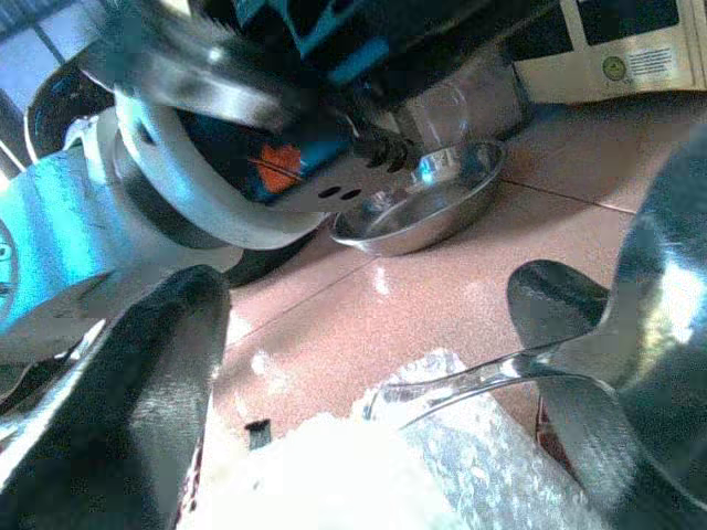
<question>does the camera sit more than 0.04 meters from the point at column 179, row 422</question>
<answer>Yes.</answer>
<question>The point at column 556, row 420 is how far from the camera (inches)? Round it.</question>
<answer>3 inches.</answer>
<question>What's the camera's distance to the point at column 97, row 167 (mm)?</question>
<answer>115 millimeters.</answer>
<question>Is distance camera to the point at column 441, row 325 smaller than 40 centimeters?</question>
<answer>Yes.</answer>
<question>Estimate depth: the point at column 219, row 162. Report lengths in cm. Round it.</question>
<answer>10 centimeters.</answer>
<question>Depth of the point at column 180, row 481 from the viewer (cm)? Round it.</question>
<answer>7 centimeters.</answer>
